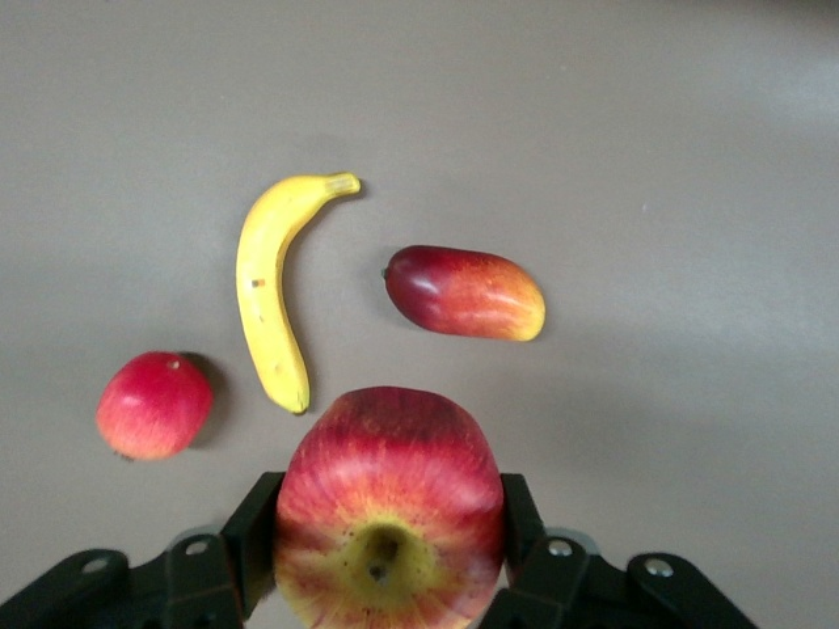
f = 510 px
Prompt: If the oblong red-and-yellow mango-like fruit seen at column 452, row 291 is dragged toward the banana seen at column 290, row 203, which side of the oblong red-and-yellow mango-like fruit seen at column 452, row 291 trails, right or left?
Response: Right

Prompt: If the screen darkens row by row starting at the top, which of the apple seen at column 388, row 531 or the banana seen at column 290, row 203 goes dark first?
Response: The banana

Prompt: Which way should a virtual pan shift the view, right or left, so that the banana seen at column 290, row 203 drifts toward the edge?
Response: Right

